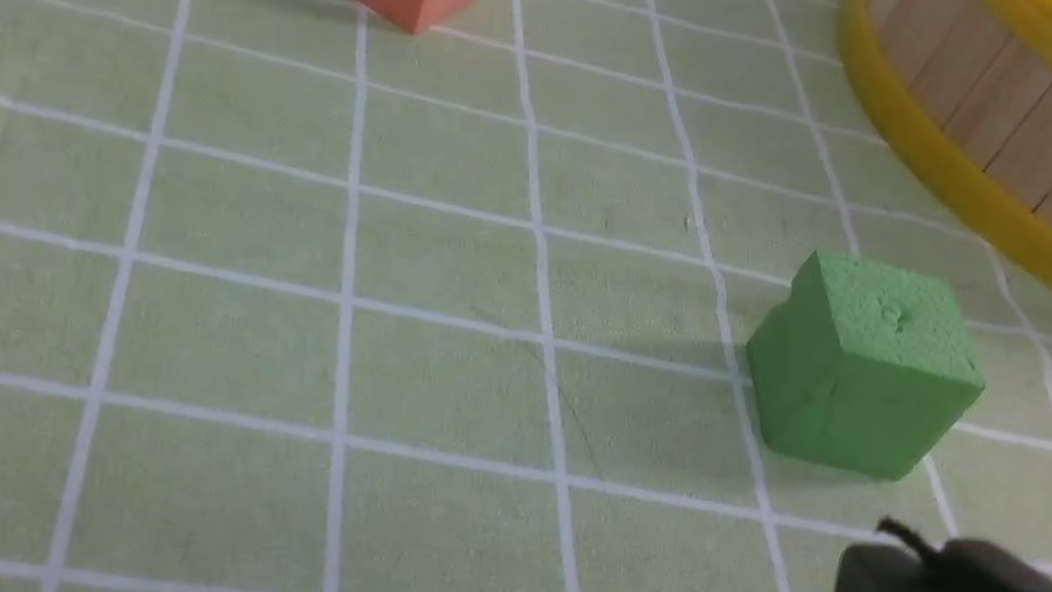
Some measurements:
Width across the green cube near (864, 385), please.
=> 5.1 centimetres
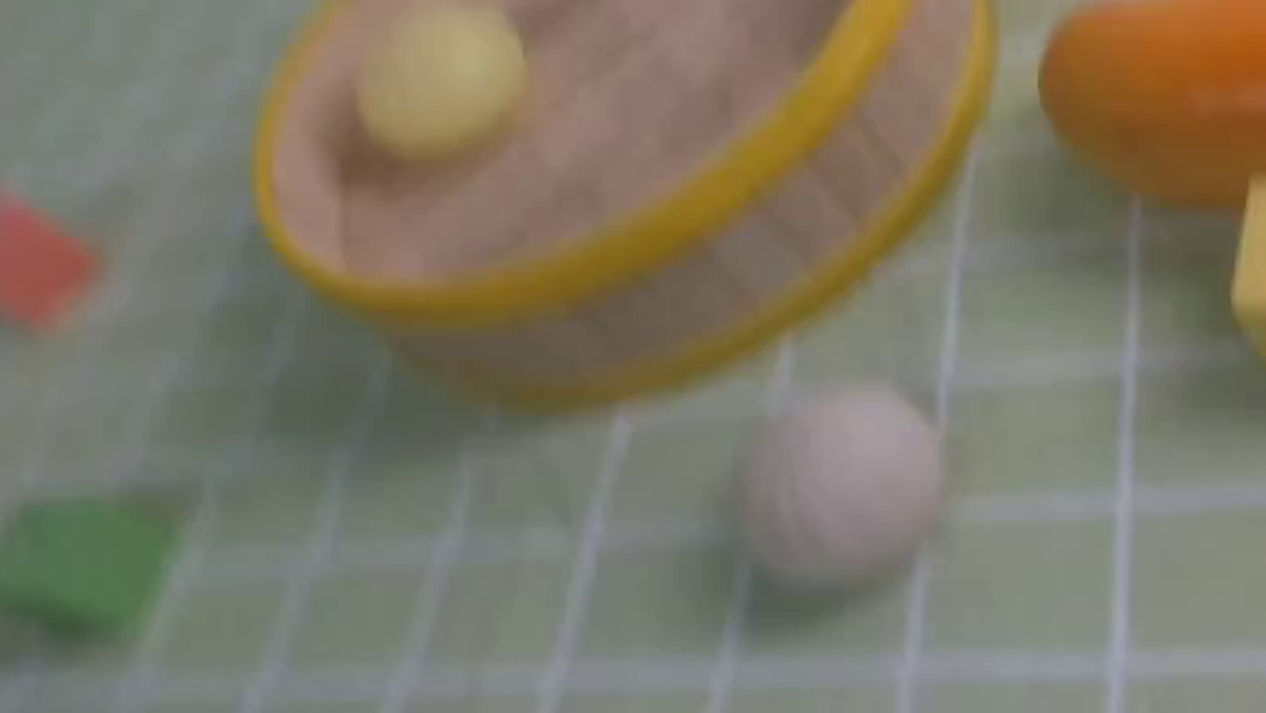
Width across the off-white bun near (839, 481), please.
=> 4.8 centimetres
